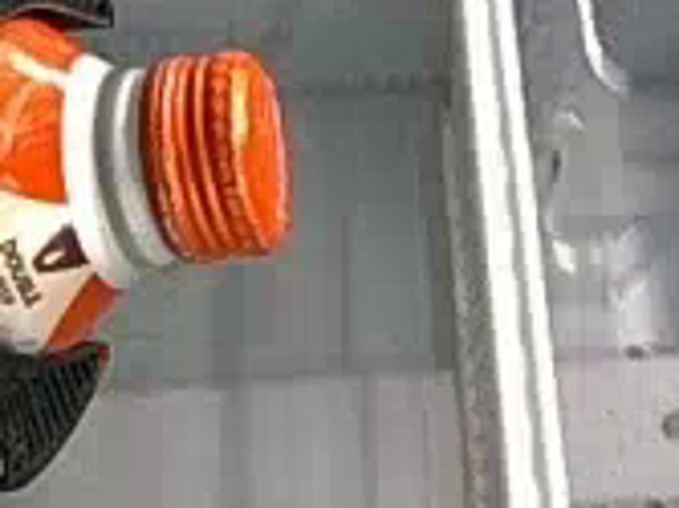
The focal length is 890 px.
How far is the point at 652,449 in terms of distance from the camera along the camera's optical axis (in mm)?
526

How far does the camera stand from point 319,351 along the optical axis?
1.895 feet

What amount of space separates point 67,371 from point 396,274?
1.401 ft

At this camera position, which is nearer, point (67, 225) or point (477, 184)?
point (67, 225)

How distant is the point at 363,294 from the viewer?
0.582 meters

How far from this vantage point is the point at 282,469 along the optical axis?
554mm

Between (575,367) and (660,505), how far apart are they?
9.4cm

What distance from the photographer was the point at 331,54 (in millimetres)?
544

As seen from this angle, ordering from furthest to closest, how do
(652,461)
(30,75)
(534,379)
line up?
(652,461) > (534,379) > (30,75)

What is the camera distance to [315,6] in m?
0.483

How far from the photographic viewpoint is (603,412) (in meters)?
0.535

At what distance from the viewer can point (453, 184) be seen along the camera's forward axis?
1.894 ft

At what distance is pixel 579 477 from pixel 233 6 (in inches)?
13.38

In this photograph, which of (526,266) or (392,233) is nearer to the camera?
(526,266)

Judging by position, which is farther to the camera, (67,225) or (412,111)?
(412,111)

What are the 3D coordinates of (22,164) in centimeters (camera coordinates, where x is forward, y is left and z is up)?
(15.0, 5.3, 1.5)

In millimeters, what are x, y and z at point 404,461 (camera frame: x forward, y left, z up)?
(546, -40, -124)

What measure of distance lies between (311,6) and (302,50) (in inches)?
2.29

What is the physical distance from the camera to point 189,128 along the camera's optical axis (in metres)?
0.155

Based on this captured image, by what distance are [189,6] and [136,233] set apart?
0.353m

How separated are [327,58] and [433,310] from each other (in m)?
0.175

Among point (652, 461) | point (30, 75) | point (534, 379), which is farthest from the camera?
point (652, 461)

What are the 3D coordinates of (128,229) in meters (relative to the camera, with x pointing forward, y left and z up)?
(0.159, 0.037, 0.005)
